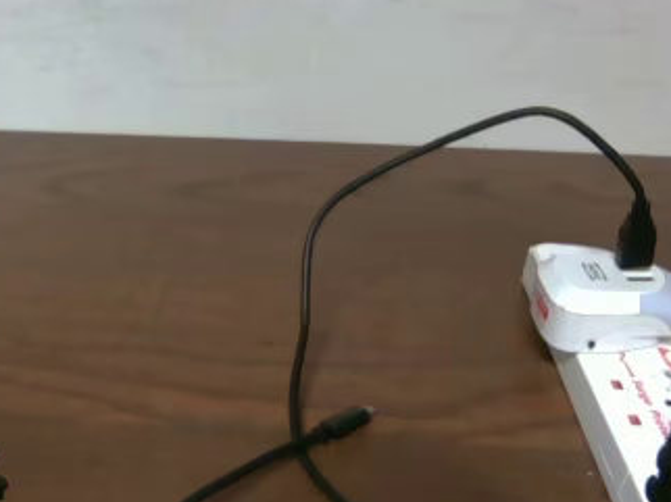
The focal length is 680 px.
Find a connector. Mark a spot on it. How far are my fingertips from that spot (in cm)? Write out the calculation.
Where the fingertips would meet: pixel (298, 494), depth ≈ 9.5 cm
Connector: pixel (636, 238), depth ≈ 32.7 cm
Forward = object depth - fingertip depth = 32.7 - 9.5 = 23.2 cm
Right of the fingertips ≈ 16.3 cm
Down from the fingertips ≈ -3.9 cm
Straight-line distance = √(forward² + right² + down²) = √(23.2² + 16.3² + (-3.9)²) = 28.6 cm
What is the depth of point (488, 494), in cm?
28.9
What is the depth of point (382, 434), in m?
0.32
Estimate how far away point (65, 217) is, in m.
0.48
